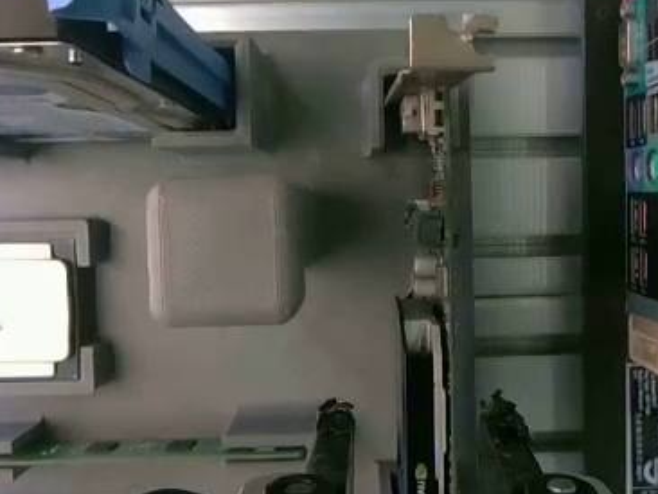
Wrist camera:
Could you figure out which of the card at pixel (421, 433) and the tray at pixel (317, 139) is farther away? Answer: tray
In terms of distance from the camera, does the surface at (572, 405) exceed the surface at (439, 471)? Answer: Yes.
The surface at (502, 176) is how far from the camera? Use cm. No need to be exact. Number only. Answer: 28
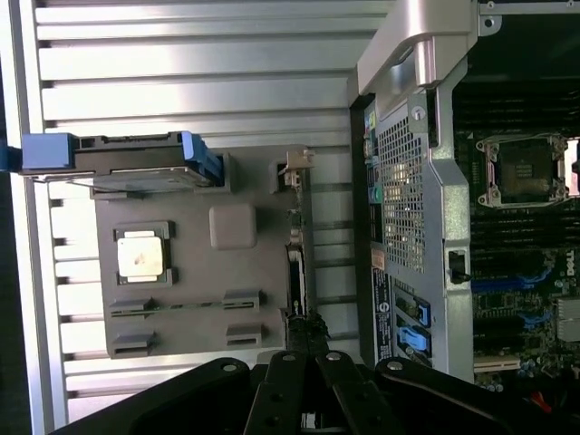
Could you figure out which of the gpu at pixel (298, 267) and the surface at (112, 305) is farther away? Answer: surface at (112, 305)
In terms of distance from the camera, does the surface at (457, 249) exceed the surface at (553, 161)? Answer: No.
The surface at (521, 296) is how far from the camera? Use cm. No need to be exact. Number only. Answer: 37
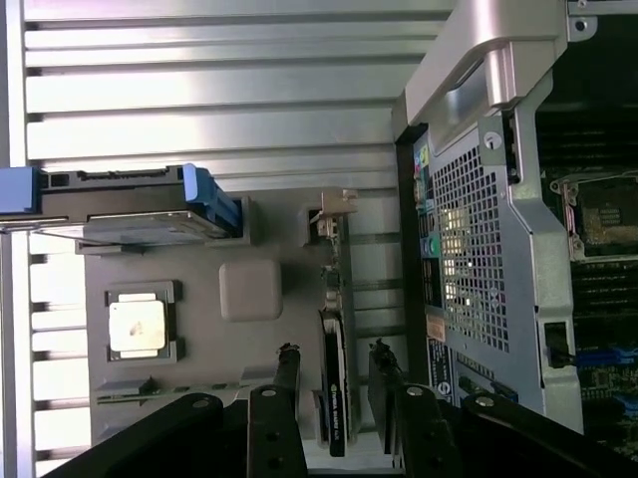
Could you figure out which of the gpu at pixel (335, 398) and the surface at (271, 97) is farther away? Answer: surface at (271, 97)
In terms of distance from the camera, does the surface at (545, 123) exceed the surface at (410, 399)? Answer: Yes.
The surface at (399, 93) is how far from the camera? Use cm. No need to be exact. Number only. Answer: 34
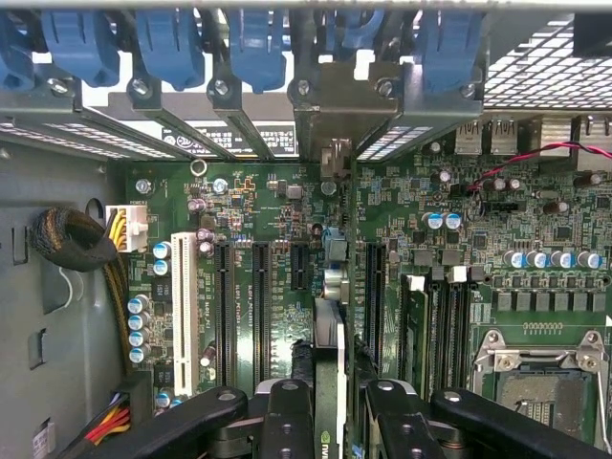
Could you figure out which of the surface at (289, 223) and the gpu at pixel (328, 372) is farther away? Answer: surface at (289, 223)
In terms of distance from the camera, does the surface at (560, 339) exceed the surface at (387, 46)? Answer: Yes.
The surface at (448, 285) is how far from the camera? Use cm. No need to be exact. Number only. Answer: 20
